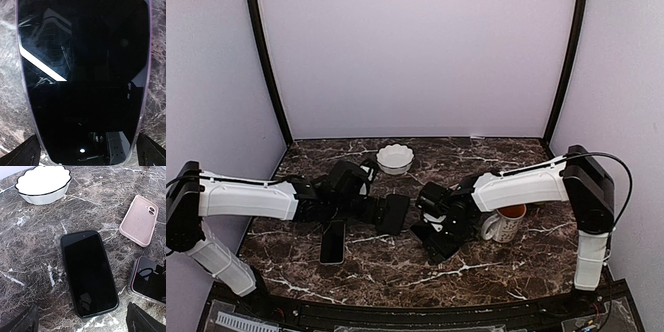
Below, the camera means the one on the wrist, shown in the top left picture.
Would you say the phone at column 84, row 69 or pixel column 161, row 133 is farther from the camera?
pixel column 161, row 133
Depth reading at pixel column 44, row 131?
8.1 centimetres
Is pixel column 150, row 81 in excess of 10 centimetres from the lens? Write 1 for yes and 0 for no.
0
